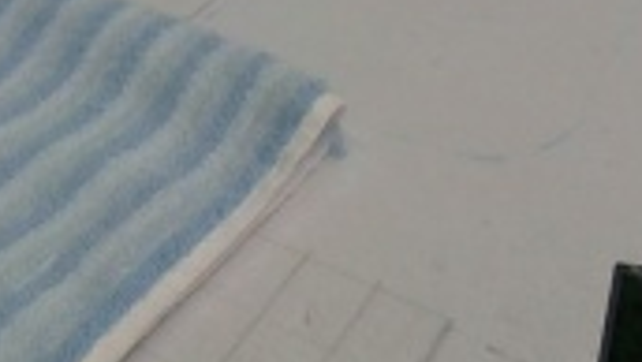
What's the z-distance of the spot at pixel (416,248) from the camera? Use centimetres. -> around 22 centimetres
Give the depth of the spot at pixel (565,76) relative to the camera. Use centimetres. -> around 29 centimetres
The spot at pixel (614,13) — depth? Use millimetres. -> around 319 millimetres
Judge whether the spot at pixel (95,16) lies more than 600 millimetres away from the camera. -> no
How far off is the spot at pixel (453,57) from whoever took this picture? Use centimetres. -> around 29 centimetres
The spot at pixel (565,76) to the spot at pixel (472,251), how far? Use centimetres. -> around 9 centimetres
